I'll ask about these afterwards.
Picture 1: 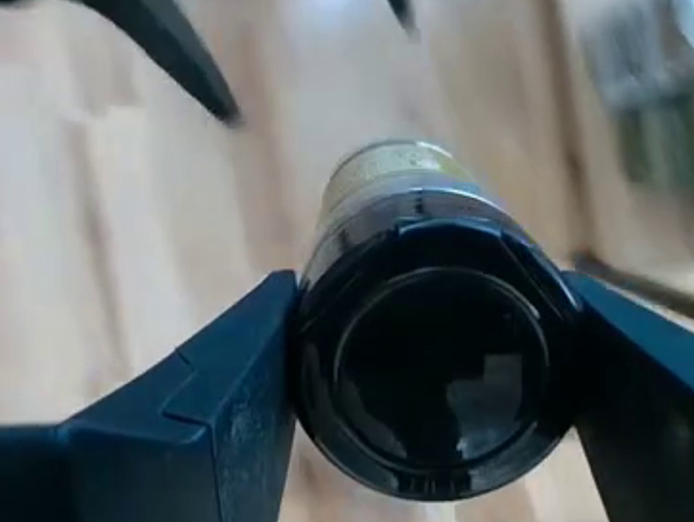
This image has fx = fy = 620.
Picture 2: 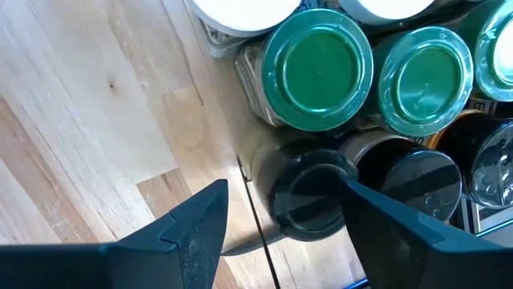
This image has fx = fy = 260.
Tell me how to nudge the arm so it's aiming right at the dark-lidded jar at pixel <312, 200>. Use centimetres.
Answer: Right 1 cm; down 1 cm.
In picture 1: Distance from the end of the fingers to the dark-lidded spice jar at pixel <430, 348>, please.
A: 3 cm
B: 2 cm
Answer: B
